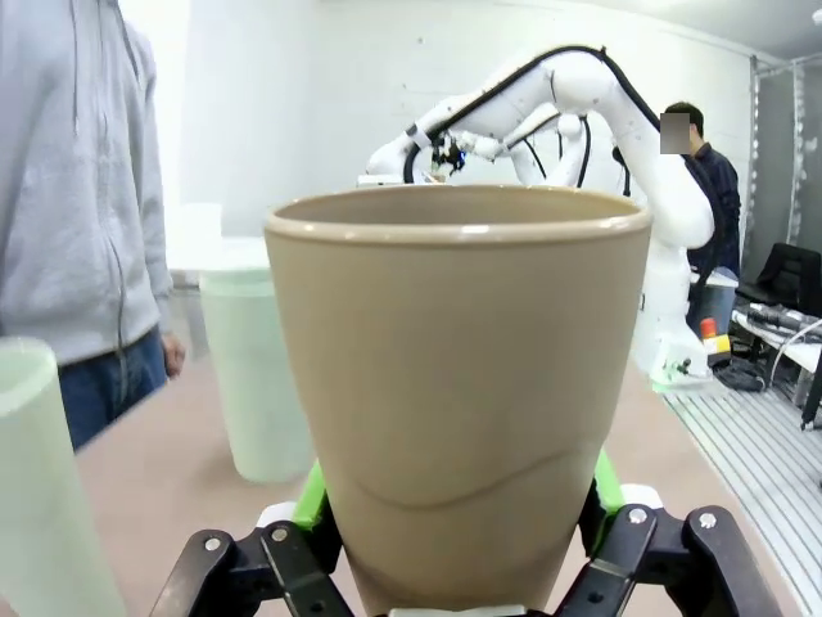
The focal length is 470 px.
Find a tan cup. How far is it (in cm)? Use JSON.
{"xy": [457, 318], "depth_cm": 6.0}
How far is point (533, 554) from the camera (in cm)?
9.0
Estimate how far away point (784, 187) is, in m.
2.750
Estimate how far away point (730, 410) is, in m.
0.772
